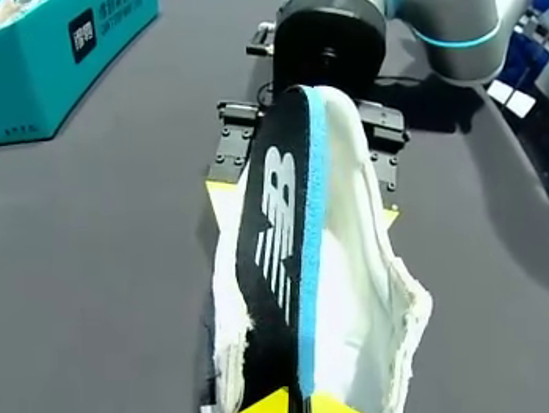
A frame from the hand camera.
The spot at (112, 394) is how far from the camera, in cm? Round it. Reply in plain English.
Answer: From where the picture was taken, the spot at (112, 394) is about 16 cm away.
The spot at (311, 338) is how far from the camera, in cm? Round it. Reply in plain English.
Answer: From where the picture was taken, the spot at (311, 338) is about 10 cm away.
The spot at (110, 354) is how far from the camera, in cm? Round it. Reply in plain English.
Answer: From where the picture was taken, the spot at (110, 354) is about 18 cm away.
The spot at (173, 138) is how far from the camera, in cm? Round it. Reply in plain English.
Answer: From where the picture was taken, the spot at (173, 138) is about 30 cm away.
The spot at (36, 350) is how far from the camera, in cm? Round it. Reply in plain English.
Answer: From where the picture was taken, the spot at (36, 350) is about 17 cm away.
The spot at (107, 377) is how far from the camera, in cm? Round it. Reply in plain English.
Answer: From where the picture was taken, the spot at (107, 377) is about 17 cm away.
